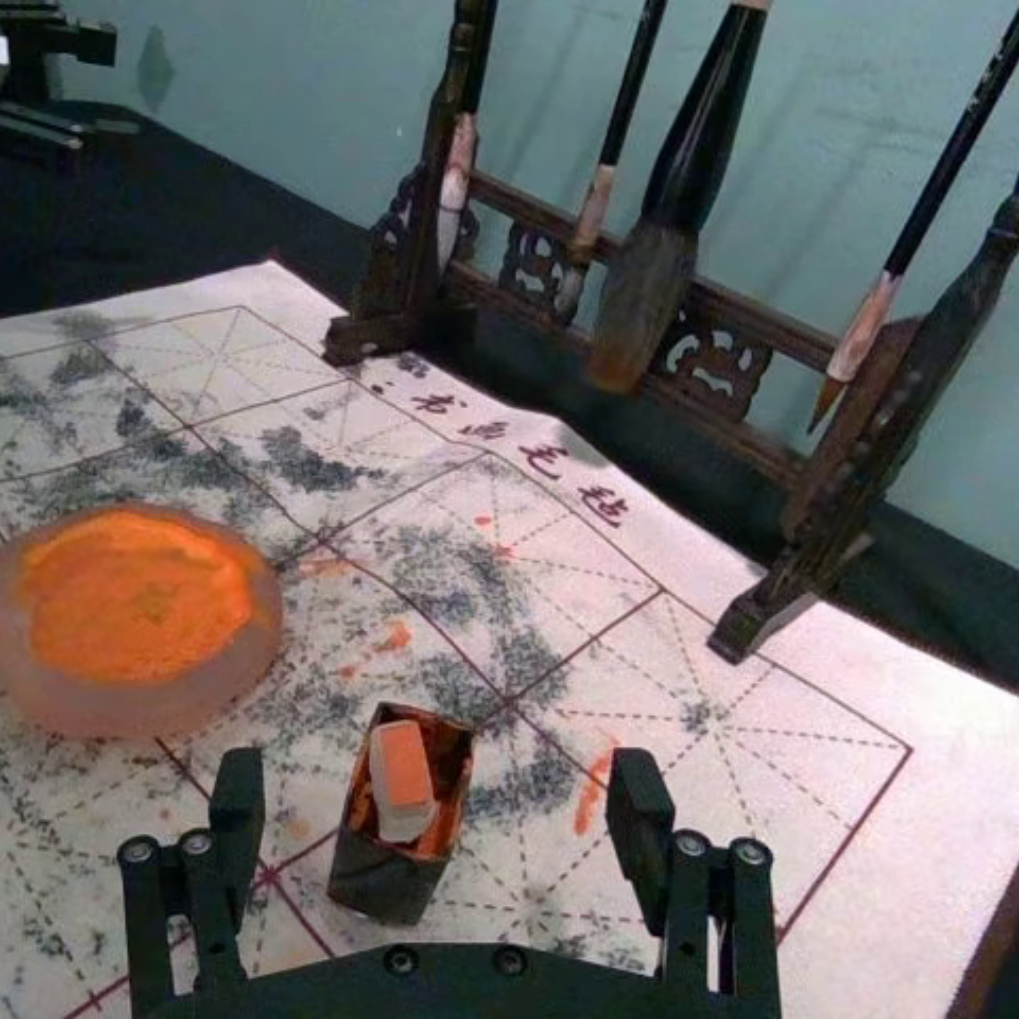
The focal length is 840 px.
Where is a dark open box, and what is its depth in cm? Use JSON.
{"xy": [387, 875], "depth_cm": 19.7}
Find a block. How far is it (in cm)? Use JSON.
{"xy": [400, 784], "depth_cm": 17.2}
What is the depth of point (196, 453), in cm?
36.9
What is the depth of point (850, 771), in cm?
27.3
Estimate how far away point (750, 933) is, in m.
0.12
